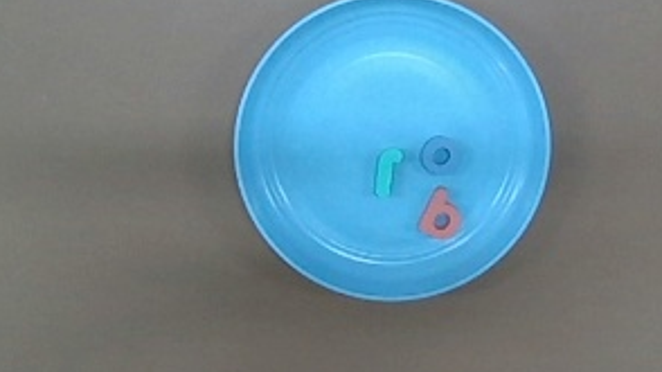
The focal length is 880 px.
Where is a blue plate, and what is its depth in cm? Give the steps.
Position in the image: (390, 140)
Opposite edges: (235, 145), (550, 145)
Span in pixels = 550 - 235 = 315 px
Physical span ~ 19.8 cm
Distance from the camera = focal length * physical span / span in pixels = 880 * 19.8 / 315 = 55.3 cm
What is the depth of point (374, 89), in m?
0.559
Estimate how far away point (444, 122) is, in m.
0.564
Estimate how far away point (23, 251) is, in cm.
57.3
